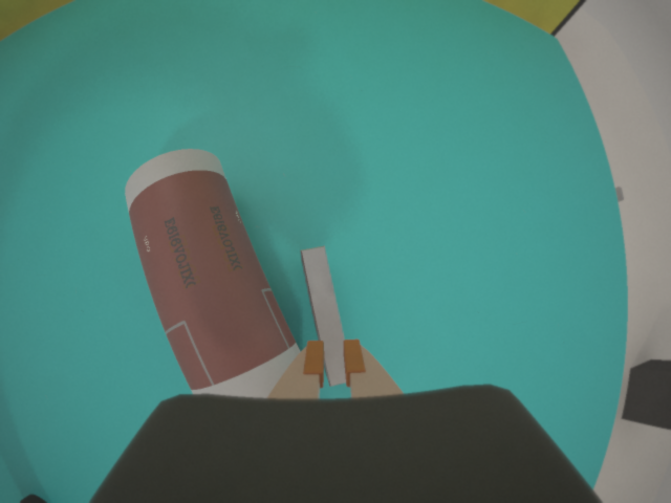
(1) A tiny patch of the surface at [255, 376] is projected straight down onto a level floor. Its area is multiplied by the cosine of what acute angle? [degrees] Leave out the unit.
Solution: 21
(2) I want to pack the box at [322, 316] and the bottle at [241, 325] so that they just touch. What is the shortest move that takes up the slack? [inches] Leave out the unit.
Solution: 0.3
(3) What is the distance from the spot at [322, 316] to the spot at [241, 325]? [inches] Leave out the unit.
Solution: 1.9
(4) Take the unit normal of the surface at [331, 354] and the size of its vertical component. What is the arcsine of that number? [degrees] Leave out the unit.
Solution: 90
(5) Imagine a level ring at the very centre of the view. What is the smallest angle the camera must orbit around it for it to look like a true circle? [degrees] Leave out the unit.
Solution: 12
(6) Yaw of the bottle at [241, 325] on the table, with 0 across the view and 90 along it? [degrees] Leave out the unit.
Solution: 65
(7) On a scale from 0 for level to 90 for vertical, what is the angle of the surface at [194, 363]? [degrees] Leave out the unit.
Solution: 25
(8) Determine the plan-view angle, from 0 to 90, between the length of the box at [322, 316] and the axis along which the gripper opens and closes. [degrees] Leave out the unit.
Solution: 80
